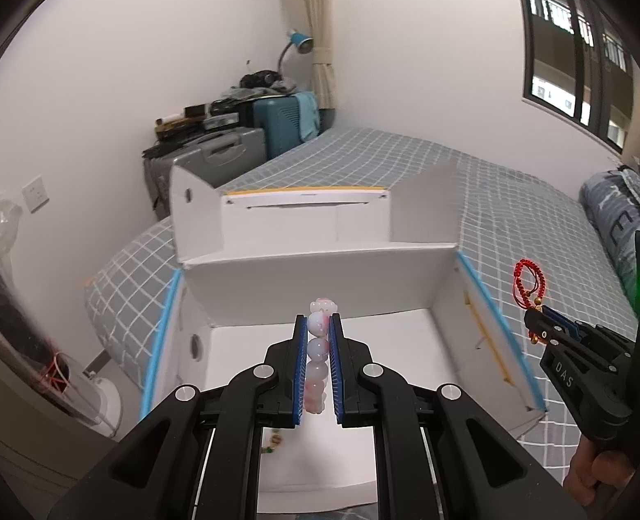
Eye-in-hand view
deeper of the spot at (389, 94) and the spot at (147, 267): the spot at (389, 94)
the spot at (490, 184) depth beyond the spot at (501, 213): 14.7 centimetres
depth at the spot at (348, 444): 21.6 centimetres
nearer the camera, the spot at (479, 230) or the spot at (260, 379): the spot at (260, 379)
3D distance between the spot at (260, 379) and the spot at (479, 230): 69.4 centimetres
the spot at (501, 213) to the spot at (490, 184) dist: 22.6 centimetres
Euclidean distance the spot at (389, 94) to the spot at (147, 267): 124.8 centimetres
